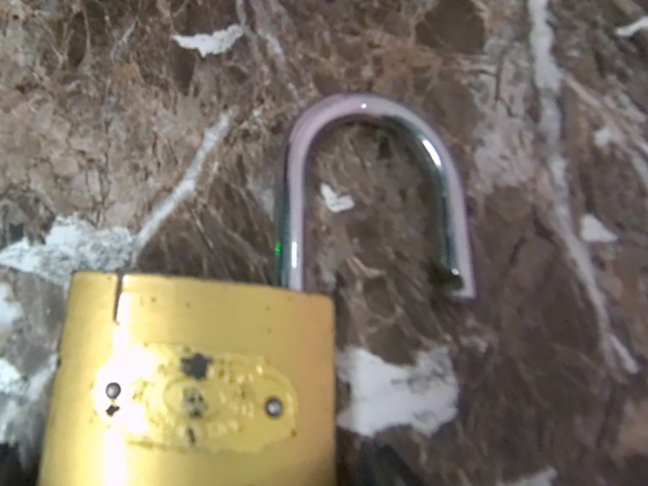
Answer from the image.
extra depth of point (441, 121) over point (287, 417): 38 mm
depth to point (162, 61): 122 mm
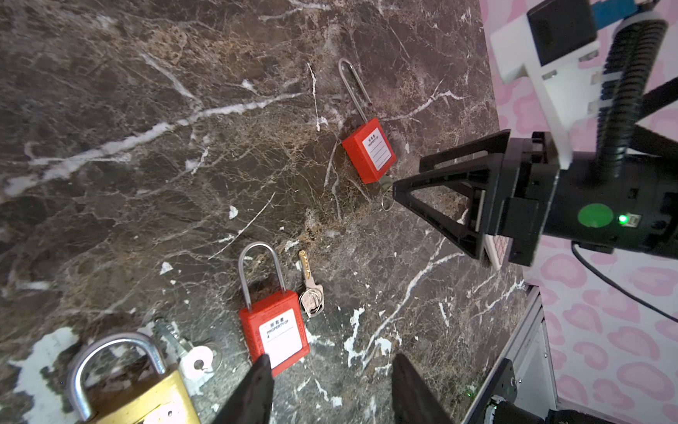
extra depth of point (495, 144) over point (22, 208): 109 mm
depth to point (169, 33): 166 mm
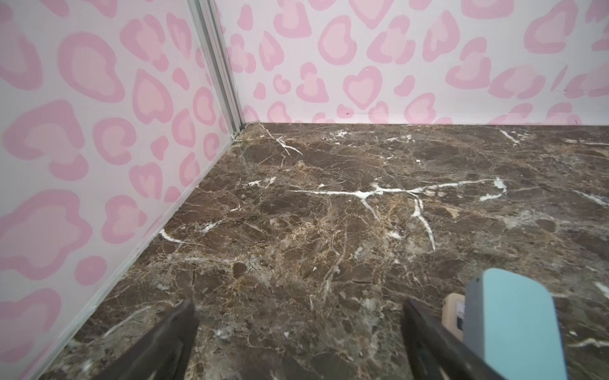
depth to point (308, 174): 334 mm
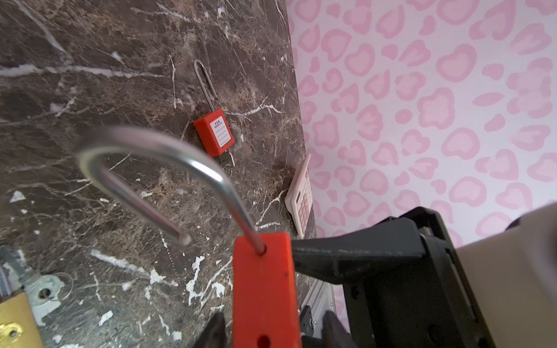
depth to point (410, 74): 600 mm
